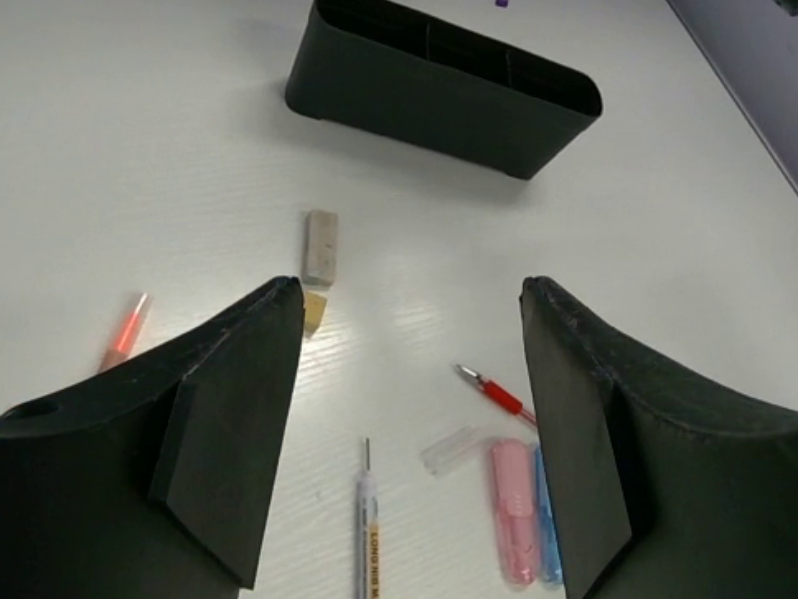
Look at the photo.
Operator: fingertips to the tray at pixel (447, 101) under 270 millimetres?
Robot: No
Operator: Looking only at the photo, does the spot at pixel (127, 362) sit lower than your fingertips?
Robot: Yes
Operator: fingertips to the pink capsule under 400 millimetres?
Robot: Yes
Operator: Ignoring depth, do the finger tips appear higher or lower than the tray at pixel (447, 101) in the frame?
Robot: Lower
